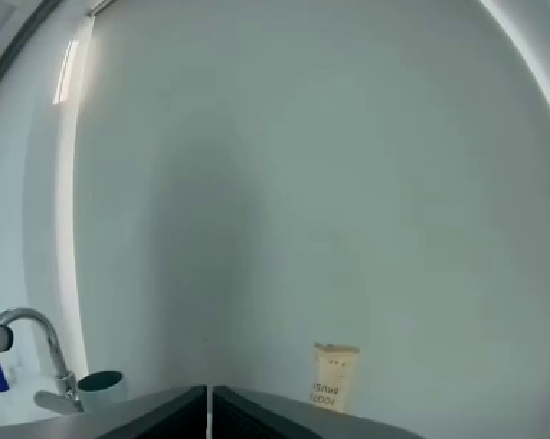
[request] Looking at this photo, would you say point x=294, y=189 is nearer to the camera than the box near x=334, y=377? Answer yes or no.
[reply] no
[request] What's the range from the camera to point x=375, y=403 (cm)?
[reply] 32.3 cm
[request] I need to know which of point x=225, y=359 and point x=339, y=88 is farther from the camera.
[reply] point x=339, y=88
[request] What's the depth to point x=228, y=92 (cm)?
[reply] 47.3 cm
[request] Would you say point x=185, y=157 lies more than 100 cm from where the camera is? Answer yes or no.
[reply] no
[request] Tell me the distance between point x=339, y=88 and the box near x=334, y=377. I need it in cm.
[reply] 49.2 cm
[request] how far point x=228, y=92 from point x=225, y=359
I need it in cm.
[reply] 58.0 cm
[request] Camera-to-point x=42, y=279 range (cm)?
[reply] 37.1 cm
